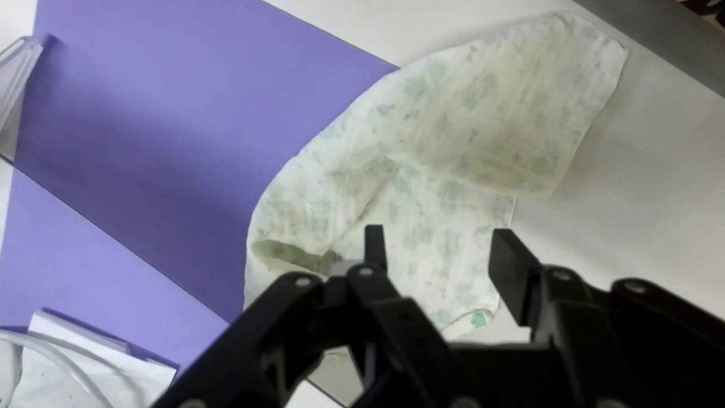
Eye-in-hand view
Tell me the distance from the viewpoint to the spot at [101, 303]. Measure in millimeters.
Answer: About 353 millimeters.
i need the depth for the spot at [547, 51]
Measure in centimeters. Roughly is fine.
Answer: 27 centimeters.
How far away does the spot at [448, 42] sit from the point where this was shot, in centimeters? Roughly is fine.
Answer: 28 centimeters.
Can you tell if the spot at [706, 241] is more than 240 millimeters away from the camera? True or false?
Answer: True.
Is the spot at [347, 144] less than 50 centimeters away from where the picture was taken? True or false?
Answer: True.
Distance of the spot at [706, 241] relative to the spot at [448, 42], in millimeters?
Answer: They're about 251 millimeters apart.
